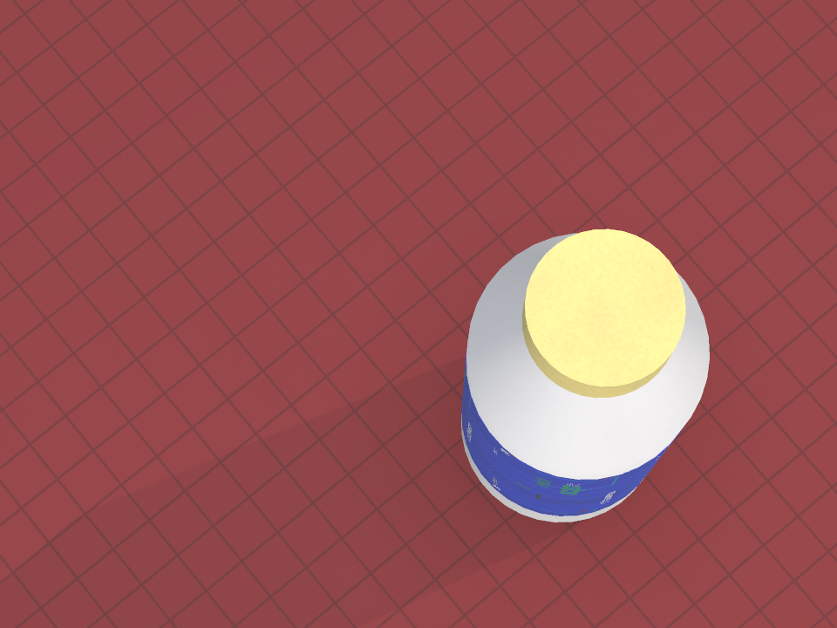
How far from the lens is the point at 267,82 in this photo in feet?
1.838

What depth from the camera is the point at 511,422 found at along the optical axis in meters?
0.435

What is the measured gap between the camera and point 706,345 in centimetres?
44.2

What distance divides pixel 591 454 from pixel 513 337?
0.031m

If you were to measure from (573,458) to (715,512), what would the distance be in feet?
0.369

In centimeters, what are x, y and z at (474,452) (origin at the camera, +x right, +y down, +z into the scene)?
(1.3, 3.3, 50.9)

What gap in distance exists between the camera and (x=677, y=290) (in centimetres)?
40.1

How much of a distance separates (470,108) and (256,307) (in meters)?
0.076

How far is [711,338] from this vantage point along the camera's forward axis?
54.6 cm

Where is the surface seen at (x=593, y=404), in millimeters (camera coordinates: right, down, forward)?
(34, 18, 417)

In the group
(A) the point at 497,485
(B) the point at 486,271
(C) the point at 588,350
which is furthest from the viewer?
(B) the point at 486,271

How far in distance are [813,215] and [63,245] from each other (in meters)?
0.193

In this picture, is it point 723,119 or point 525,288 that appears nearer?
point 525,288

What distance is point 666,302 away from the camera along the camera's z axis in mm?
401

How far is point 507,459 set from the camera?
1.522ft

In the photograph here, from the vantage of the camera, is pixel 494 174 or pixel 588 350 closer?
pixel 588 350

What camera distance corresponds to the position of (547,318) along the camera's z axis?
400 mm
